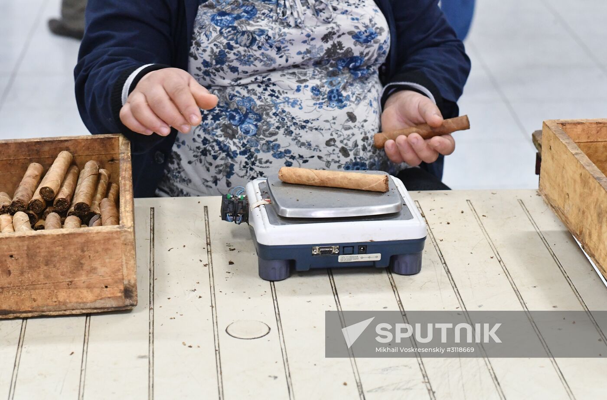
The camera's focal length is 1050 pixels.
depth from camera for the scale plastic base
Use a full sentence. The scale plastic base is at a depth of 1.39 m.
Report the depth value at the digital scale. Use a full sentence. The image puts the digital scale at a depth of 1.36 m.
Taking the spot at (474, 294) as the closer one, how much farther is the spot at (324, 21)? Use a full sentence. The spot at (324, 21) is more remote from the camera than the spot at (474, 294) by 0.34 m.
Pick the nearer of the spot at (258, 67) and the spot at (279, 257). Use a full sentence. Between the spot at (258, 67) and the spot at (279, 257), the one more in the foreground is the spot at (279, 257).
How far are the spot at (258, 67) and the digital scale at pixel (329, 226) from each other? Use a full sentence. The distance from the spot at (258, 67) to the digital scale at pixel (329, 226) is 0.43 m.
